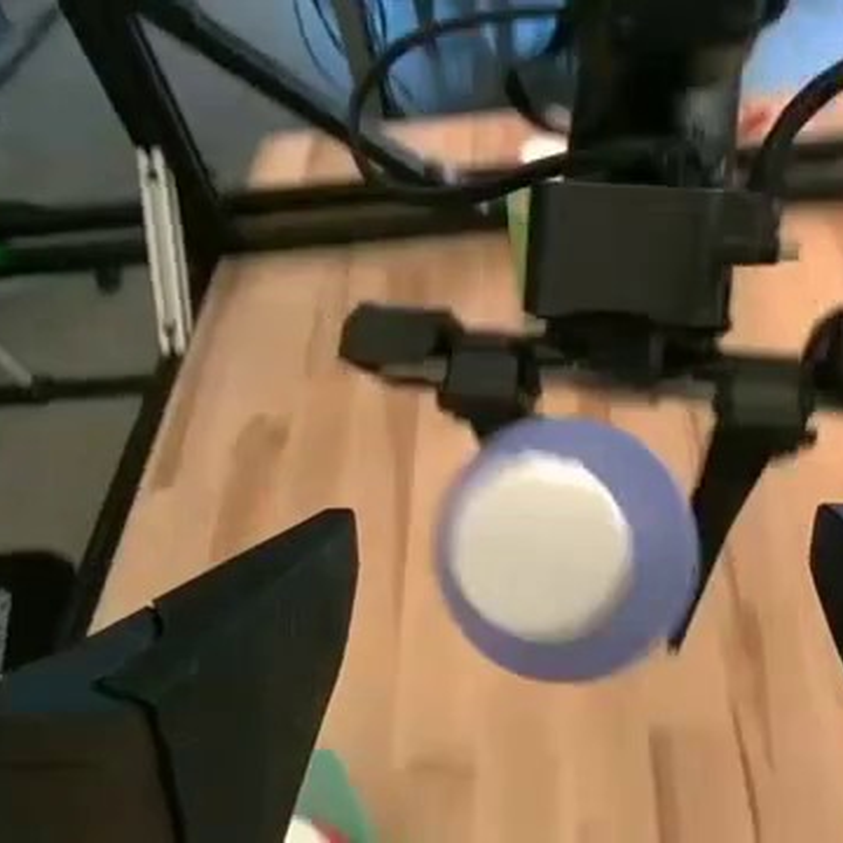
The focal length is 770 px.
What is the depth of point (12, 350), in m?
1.849
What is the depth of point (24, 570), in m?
0.746
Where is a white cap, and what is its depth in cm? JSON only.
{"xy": [539, 535], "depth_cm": 11.4}
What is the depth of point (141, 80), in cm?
53.5
